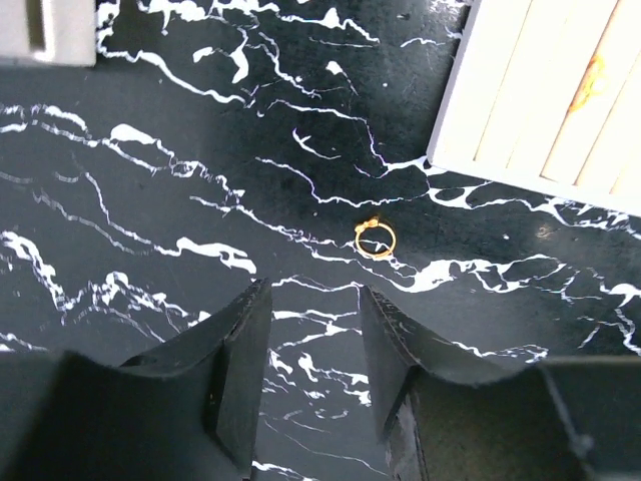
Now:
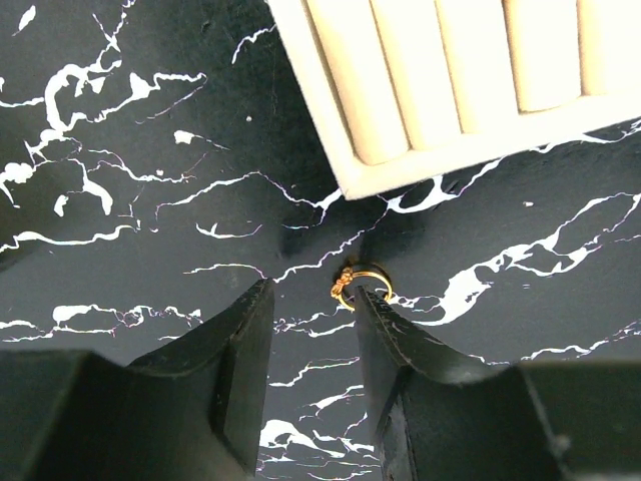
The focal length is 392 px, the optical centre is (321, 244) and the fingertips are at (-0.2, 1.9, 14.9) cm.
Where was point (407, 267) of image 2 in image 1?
[411, 238]
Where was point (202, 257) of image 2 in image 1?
[280, 154]
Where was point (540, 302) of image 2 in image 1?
[474, 306]
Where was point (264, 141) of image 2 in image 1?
[384, 104]
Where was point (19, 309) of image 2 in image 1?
[86, 107]
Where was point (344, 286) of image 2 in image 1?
[367, 228]
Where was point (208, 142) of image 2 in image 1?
[347, 82]
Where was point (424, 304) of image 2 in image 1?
[405, 270]
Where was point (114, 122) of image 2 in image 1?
[295, 28]
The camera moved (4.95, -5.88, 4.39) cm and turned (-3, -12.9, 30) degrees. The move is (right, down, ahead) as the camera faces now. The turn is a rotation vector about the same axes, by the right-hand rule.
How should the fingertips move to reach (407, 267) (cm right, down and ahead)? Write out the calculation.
In image 1: (411, 238)
Lens distortion: small
With the camera's turn undone = (411, 238) rotated by (3, 12.9, -30) degrees = (485, 145)
Shift in y = 145 - 267 = -122 px
Pixels from centre = 145 - 244 = -99 px
Depth = (focal length × move down - pixels from centre × move ahead) / shift = (392 × (-5.88) - (-99) × 4.39) / (-122) = (-2304.96 - (-434.61)) / (-122) = -1870.35 / (-122) = 15.3 cm
Right of the camera = (x - centre x) × depth / focal length = (407 - 321) × 15.3 / 392 = 3.4 cm
Down from the camera = (y - centre y) × depth / focal length = (267 - 244) × 15.3 / 392 = 0.9 cm
From the fingertips = (right, down, depth) - fingertips = (3.4, 0.9, 15.3) - (-0.2, 1.9, 14.9) = (3.6, -1.0, 0.4) cm
Between the fingers? maybe
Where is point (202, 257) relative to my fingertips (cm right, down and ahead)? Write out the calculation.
In image 1: (280, 154)
Lens distortion: small
With the camera's turn undone = (280, 154) rotated by (3, 12.9, -30) degrees = (320, 144)
Shift in x = 320 - 202 = 118 px
Pixels from centre = 320 - 321 = -1 px
Depth = (focal length × move right - pixels from centre × move ahead) / shift = (392 × 4.95 - (-1) × 4.39) / 118 = (1940.4 - (-4.39)) / 118 = 1944.79 / 118 = 16.5 cm
Right of the camera = (x - centre x) × depth / focal length = (202 - 321) × 16.5 / 392 = -5.0 cm
Down from the camera = (y - centre y) × depth / focal length = (257 - 244) × 16.5 / 392 = 0.5 cm
From the fingertips = (right, down, depth) - fingertips = (-5.0, 0.5, 16.5) - (-0.2, 1.9, 14.9) = (-4.8, -1.4, 1.6) cm
Between the fingers? no
